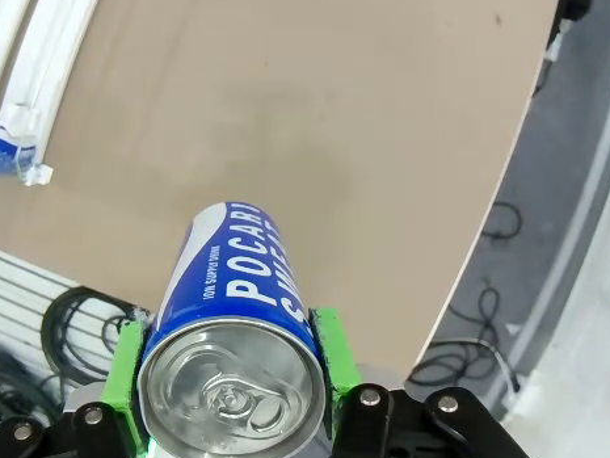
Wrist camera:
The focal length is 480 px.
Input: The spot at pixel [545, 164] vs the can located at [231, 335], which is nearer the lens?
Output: The can located at [231, 335]
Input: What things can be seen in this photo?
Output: Drink can, gripper with green pads, tan board, black cables, white rack-like object, grey floor.
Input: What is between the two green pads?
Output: A blue and white drink can is between the green pads.
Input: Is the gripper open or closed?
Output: The gripper is partly open, with its fingers closed around an object.
